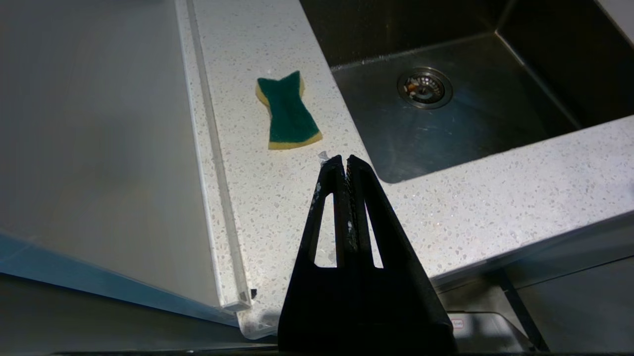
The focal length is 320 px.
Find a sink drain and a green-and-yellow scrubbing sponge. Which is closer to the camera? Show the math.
Sink drain: pixel (426, 90), depth: about 69.4 cm
Green-and-yellow scrubbing sponge: pixel (293, 132), depth: about 36.3 cm
Depths: 36.3 < 69.4
Closer: green-and-yellow scrubbing sponge
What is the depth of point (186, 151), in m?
0.282
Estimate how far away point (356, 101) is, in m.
0.680
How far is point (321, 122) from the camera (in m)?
0.384
